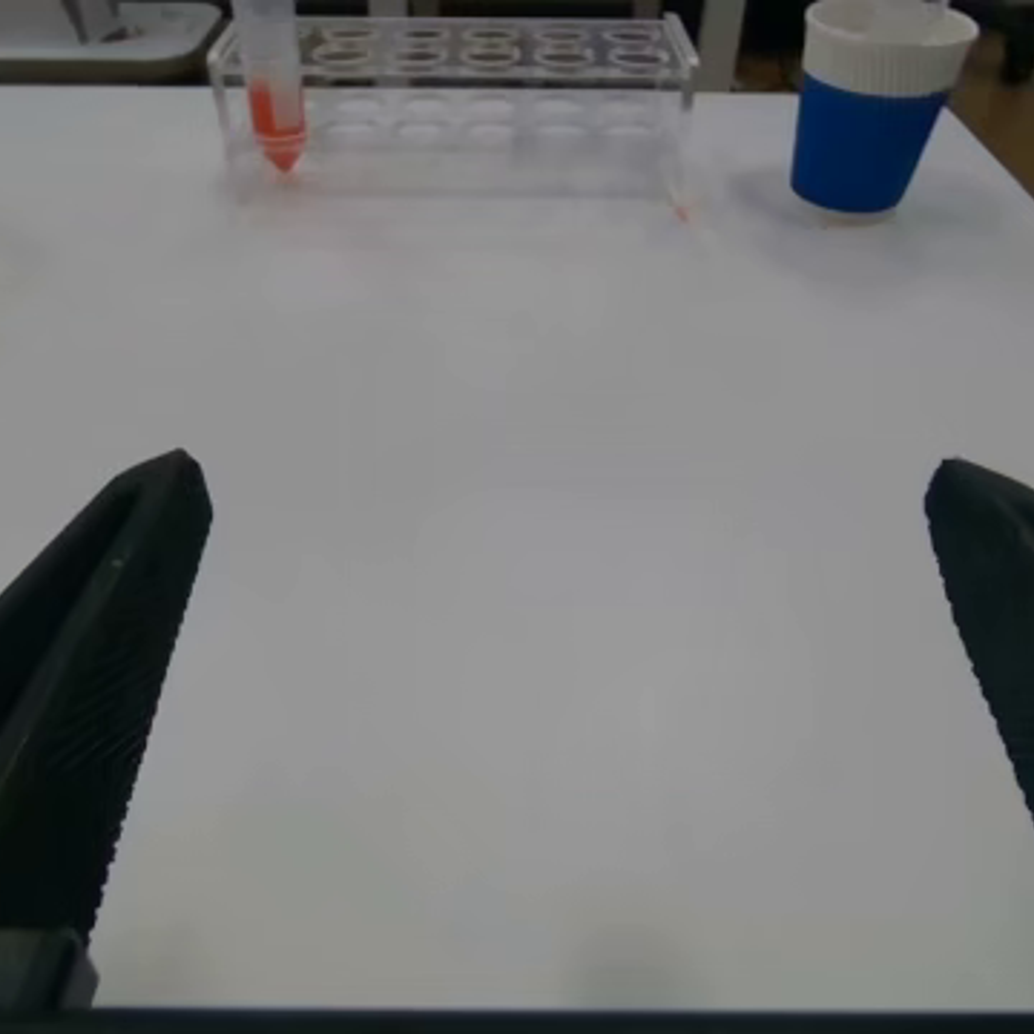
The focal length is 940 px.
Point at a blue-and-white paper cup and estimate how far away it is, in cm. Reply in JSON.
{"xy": [880, 81], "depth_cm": 42.7}
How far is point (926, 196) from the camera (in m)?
0.51
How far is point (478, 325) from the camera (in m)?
0.41
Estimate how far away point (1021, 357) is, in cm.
40.3
